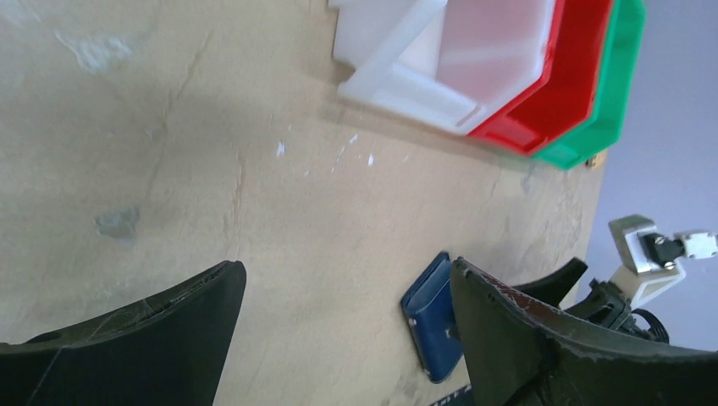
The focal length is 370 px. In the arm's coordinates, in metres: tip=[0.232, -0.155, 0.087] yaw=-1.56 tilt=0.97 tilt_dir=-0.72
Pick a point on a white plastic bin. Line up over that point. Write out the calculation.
White plastic bin: pixel (447, 57)
Going straight down, the gripper lands at: (255, 235)
Offset right in the picture ≈ 0.152 m
Offset up in the picture ≈ 0.114 m
Picture right, in the arm's axes = (cos(yaw), sin(yaw)) = (cos(-1.56), sin(-1.56)) = (0.011, -1.000)
Picture up, in the arm's axes = (-sin(yaw), cos(yaw)) = (1.000, 0.011)
Move = offset right * picture right + offset up * picture up = 0.152 * (0.011, -1.000) + 0.114 * (1.000, 0.011) = (0.116, -0.151) m
New position = tip + move = (0.232, -0.155) + (0.116, -0.151) = (0.348, -0.306) m
Distance to move = sqrt(0.116^2 + (-0.151)^2) = 0.190 m
Lined up before the move (within 0.02 m)? 0.190 >= 0.02, so no
